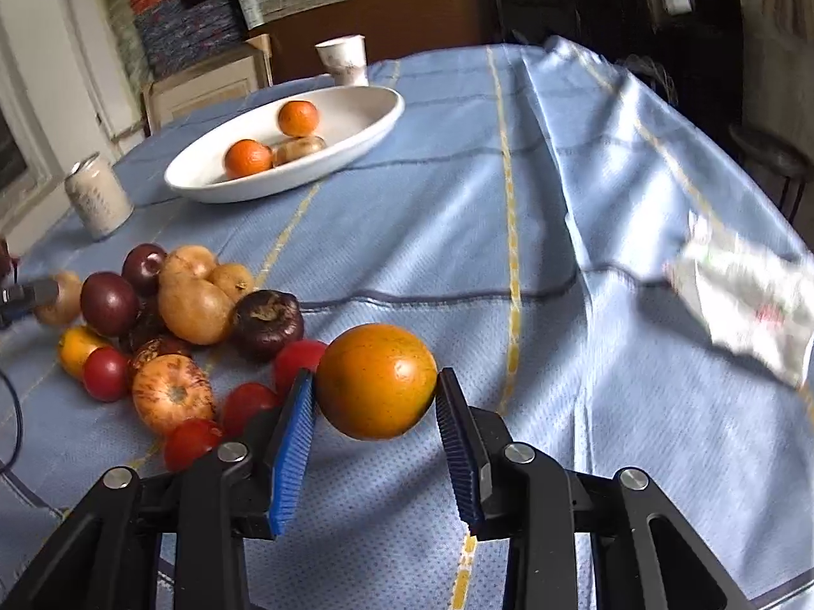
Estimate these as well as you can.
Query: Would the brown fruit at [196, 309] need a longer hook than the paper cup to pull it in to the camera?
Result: no
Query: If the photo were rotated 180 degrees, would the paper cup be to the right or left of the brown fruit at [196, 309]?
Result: left
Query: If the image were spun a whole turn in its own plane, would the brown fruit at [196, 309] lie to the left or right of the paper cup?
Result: left
